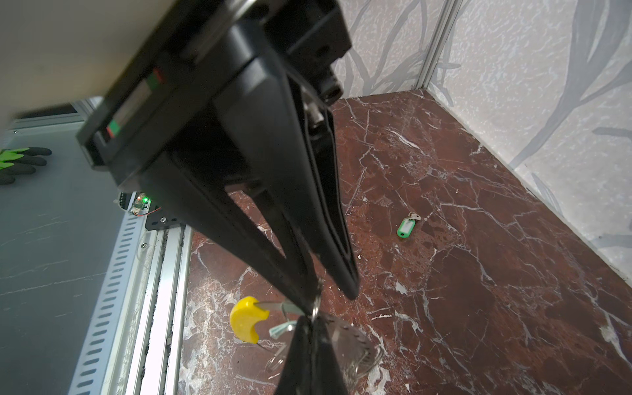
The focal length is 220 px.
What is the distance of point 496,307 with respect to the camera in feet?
1.128

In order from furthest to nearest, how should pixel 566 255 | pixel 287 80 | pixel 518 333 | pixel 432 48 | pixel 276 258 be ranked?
pixel 432 48, pixel 566 255, pixel 518 333, pixel 276 258, pixel 287 80

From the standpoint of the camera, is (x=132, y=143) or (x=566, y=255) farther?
(x=566, y=255)

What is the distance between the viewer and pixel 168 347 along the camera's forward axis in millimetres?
312

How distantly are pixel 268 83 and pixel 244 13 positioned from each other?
21 mm

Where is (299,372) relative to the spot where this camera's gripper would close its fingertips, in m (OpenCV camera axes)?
(-0.001, -0.004, -0.030)

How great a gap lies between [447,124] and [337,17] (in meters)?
0.673

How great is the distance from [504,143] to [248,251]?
0.716 metres

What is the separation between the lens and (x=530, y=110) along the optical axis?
0.495 m

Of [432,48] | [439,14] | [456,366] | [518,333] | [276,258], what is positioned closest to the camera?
[276,258]

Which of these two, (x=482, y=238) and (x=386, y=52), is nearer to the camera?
(x=482, y=238)

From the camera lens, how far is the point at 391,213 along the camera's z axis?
0.445 m

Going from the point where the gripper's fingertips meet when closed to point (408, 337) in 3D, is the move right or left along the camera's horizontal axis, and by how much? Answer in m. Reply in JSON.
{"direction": "right", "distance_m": 0.146}

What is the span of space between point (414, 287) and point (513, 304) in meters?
0.151

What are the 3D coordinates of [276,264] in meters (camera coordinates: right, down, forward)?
(-0.012, 0.023, 0.084)

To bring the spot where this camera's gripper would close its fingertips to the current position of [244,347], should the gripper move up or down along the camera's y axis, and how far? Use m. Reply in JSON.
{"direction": "down", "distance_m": 0.144}

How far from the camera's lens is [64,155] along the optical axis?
531 millimetres

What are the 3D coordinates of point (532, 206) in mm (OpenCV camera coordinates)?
(462, 14, 457)

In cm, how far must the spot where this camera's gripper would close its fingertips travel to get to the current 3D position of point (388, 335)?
28.8

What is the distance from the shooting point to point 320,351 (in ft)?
0.234

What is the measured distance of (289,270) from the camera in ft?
0.298

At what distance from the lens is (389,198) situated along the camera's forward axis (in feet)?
1.534

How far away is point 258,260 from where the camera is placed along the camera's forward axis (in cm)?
8.2

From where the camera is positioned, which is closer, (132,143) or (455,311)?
(132,143)

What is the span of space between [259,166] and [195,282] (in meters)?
0.367

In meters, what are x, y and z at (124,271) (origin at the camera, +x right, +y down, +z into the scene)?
(-0.305, 0.112, 0.370)

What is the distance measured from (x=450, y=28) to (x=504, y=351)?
29.89 inches
